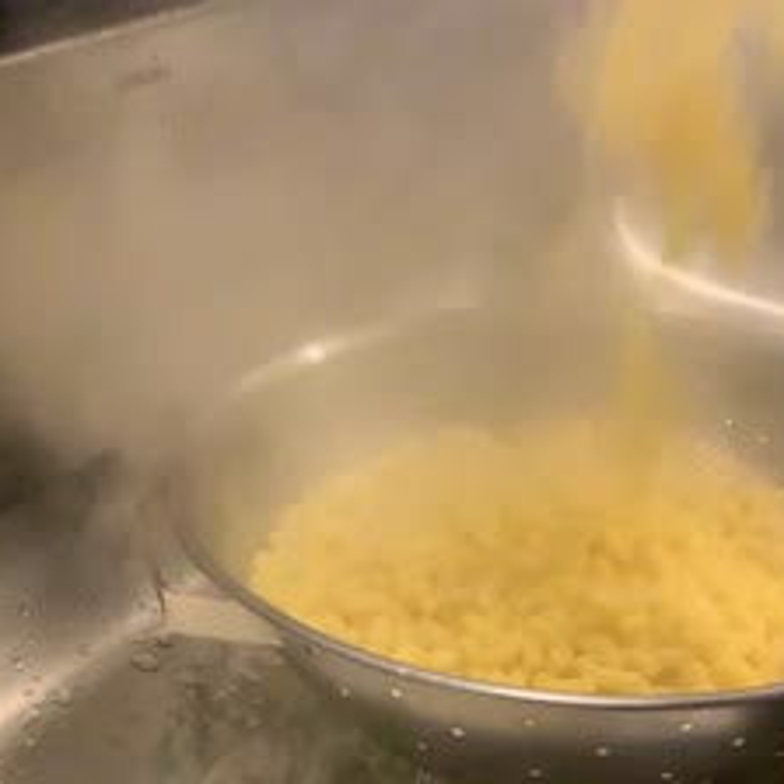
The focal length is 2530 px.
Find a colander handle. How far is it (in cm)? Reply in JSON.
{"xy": [197, 596], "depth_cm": 83.8}
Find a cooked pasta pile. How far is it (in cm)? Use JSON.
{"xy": [575, 568], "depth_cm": 80.0}
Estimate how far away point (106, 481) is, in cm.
84.3
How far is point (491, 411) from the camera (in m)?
0.865
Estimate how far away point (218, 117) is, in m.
0.846
